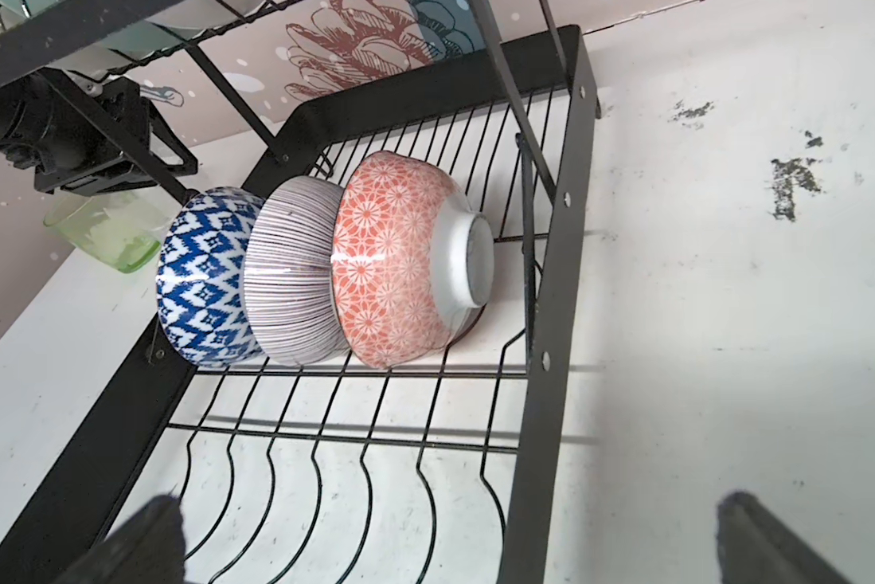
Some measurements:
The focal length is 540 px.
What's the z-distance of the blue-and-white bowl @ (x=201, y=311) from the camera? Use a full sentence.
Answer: The blue-and-white bowl @ (x=201, y=311) appears at a camera distance of 324 mm.
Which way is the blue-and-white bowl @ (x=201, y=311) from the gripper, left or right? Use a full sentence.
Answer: Relative to the gripper, the blue-and-white bowl @ (x=201, y=311) is on the left.
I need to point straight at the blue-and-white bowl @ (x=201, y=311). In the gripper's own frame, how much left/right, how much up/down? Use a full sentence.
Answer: The alignment correction needed for the blue-and-white bowl @ (x=201, y=311) in the gripper's own frame is 148 mm left and 108 mm down.
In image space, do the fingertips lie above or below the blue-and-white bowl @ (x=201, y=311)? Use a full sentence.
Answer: In the frame, the fingertips are below the blue-and-white bowl @ (x=201, y=311).
